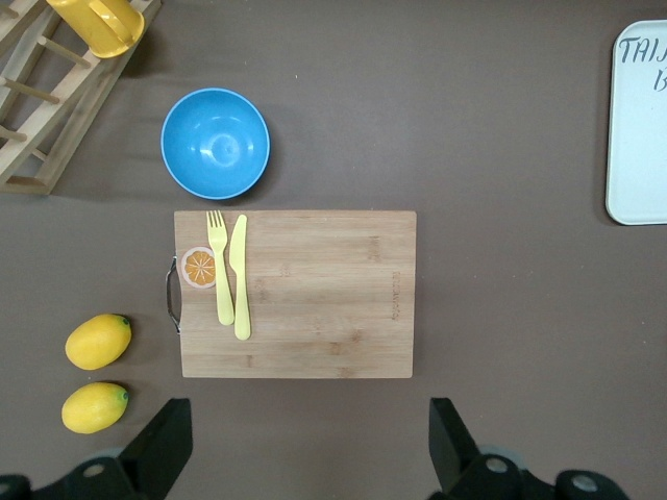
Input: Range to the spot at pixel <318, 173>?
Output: About 55.6 cm from the camera.
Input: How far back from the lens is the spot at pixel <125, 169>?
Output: Roughly 55.5 cm from the viewpoint.
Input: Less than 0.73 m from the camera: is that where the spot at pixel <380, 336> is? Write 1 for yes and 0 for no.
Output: 1
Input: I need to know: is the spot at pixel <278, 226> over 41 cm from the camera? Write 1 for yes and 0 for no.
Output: 1
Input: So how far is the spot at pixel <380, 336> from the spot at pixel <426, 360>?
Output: I'd say 8.1 cm.
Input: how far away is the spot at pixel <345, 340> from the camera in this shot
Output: 57.1 cm, roughly.
